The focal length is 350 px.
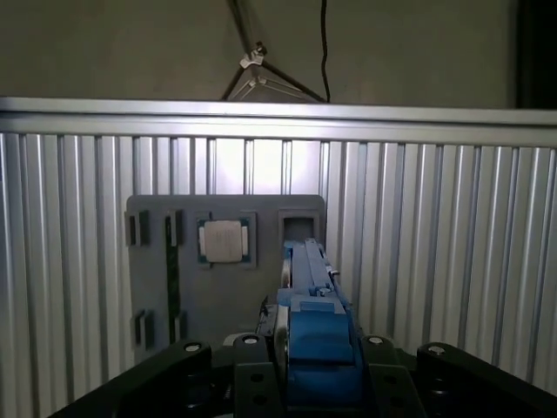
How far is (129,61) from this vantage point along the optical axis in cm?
114.9

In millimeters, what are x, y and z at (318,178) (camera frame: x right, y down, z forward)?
(43, -36, 359)

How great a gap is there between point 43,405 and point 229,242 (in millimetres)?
283

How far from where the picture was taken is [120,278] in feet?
1.207

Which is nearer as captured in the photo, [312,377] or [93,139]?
[312,377]

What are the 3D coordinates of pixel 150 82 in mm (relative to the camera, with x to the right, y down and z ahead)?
(-426, -442, 1150)

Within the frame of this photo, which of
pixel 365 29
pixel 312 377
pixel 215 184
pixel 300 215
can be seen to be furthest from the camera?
pixel 365 29

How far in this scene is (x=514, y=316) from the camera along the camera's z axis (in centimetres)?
37.1

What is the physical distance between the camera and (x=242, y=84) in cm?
96.0

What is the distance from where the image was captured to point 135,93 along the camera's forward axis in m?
1.154

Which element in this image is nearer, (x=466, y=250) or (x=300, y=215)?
(x=300, y=215)

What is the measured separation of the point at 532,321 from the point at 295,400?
1.272 ft

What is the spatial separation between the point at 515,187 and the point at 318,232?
22.3 centimetres

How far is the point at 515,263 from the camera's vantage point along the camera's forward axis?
36.6 centimetres

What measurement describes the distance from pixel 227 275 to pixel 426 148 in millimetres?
245

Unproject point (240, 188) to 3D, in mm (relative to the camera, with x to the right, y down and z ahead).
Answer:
(-39, -26, 358)

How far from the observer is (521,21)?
111.7 cm

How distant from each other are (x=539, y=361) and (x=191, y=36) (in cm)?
121.7

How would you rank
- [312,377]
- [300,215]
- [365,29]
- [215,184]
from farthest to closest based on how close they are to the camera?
[365,29]
[215,184]
[300,215]
[312,377]

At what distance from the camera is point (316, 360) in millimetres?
105

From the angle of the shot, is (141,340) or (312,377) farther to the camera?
(141,340)

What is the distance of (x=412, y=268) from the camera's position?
1.211 feet

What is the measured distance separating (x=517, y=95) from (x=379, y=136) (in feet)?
3.562
